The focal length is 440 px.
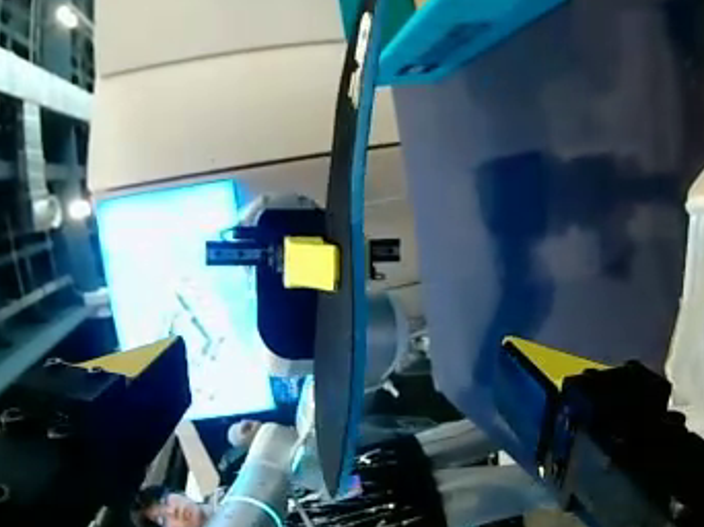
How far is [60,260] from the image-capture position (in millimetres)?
5105

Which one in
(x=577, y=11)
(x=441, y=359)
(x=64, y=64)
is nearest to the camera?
(x=577, y=11)

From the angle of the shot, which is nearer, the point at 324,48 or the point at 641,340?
the point at 641,340

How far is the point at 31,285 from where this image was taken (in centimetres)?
464.2

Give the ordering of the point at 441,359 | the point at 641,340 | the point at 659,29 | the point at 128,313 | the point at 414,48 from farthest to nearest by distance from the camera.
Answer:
the point at 128,313 → the point at 441,359 → the point at 414,48 → the point at 641,340 → the point at 659,29

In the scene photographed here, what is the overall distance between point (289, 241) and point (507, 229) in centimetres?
42.0

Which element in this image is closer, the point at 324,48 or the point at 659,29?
the point at 659,29

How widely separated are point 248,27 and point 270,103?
0.47 meters

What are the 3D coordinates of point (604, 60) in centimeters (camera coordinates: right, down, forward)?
(23.2, -17.3, 31.2)

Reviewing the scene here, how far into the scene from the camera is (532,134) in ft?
1.50

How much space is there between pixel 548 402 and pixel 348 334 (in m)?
0.10

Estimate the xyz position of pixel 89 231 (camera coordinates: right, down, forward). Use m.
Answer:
(-3.582, -0.303, 5.159)

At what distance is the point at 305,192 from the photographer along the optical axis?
190.4cm

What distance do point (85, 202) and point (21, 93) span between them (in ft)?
6.22

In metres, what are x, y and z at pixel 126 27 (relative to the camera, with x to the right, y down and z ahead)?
(-1.202, -1.191, 1.806)

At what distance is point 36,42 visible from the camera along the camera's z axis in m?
3.91

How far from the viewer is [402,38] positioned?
16.32 inches

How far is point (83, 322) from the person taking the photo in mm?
5091

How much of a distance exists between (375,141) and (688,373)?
1.90 metres

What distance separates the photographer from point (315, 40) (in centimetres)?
204.1

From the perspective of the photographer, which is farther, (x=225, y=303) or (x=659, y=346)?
(x=225, y=303)

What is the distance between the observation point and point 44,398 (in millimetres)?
70

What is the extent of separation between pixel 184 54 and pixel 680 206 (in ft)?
7.30
